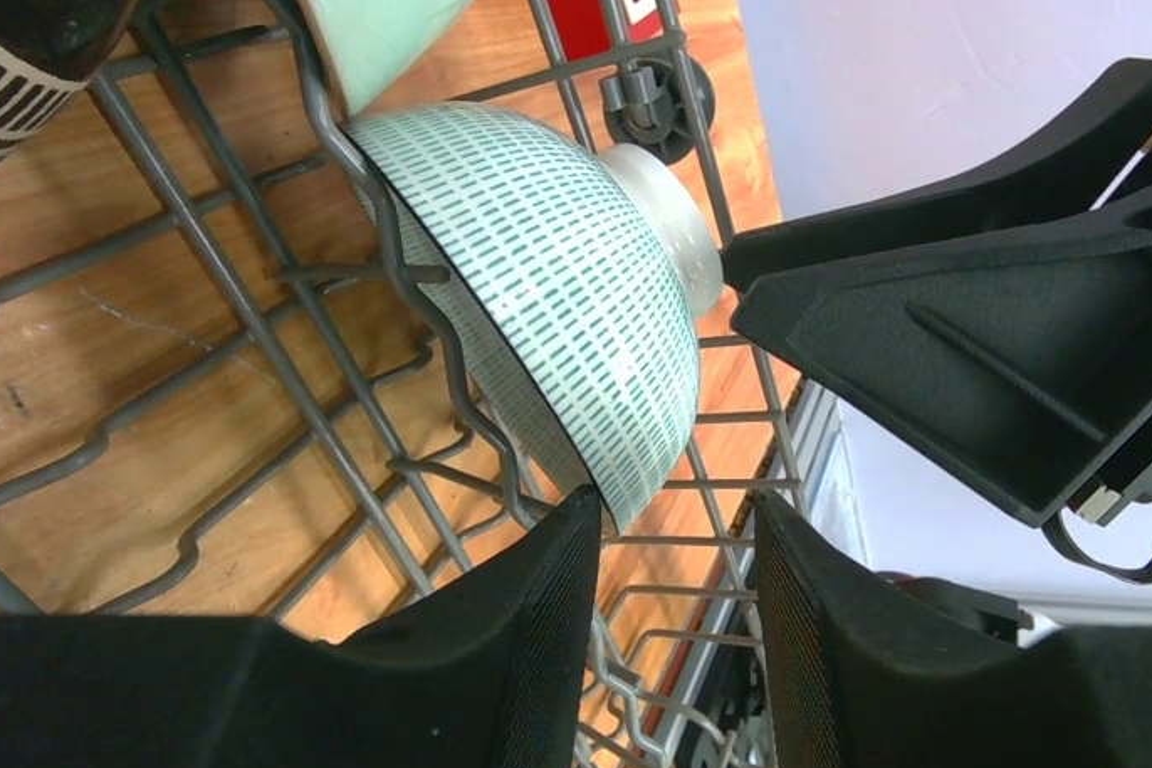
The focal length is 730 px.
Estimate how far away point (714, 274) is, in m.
0.171
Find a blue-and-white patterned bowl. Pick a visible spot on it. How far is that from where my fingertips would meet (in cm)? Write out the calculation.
Where the fingertips would meet: at (674, 499), depth ≈ 14.9 cm
Blue-and-white patterned bowl: at (563, 305), depth ≈ 12.9 cm
Forward = object depth − fingertip depth = 12.9 − 14.9 = -2.0 cm
Right of the fingertips ≈ -2.0 cm
Down from the fingertips ≈ -3.7 cm
Distance = √(forward² + right² + down²) = √((-2.0)² + (-2.0)² + (-3.7)²) = 4.7 cm
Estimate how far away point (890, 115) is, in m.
0.541
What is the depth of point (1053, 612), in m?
0.735
